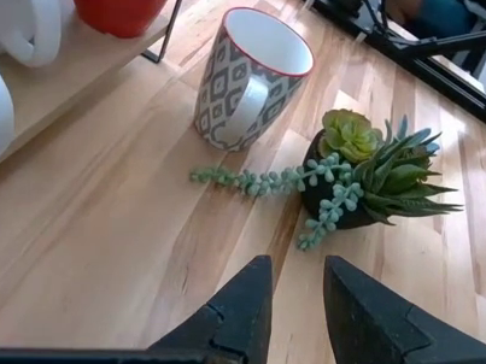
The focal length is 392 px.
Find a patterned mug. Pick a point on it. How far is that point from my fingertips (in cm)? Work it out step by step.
Where the fingertips would meet: at (303, 275), depth ≈ 11.0 cm
Patterned mug: at (245, 74), depth ≈ 29.7 cm
Forward = object depth - fingertip depth = 29.7 - 11.0 = 18.7 cm
Right of the fingertips ≈ -2.6 cm
Down from the fingertips ≈ -11.9 cm
Distance = sqrt(forward^2 + right^2 + down^2) = sqrt(18.7^2 + (-2.6)^2 + (-11.9)^2) = 22.3 cm
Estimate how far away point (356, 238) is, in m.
0.389
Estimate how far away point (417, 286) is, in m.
0.390
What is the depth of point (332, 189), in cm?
33.0
